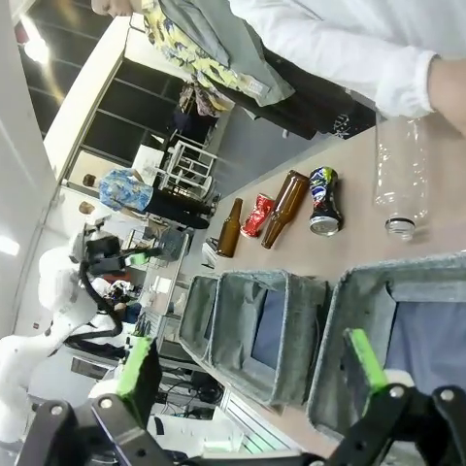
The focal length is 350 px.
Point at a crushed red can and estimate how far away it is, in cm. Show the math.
Pixel: (250, 228)
Edge pixels: (247, 236), (267, 196)
Size in the image = √((267 - 247)² + (236 - 196)²) = 45 px
Actual size ≈ 12.2 cm
Distance from the camera = focal length · actual size / size in the image = 350 · 12.2 / 45 = 94.9 cm
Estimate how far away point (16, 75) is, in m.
2.357
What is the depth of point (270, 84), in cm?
121.3
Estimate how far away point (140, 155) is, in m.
5.066
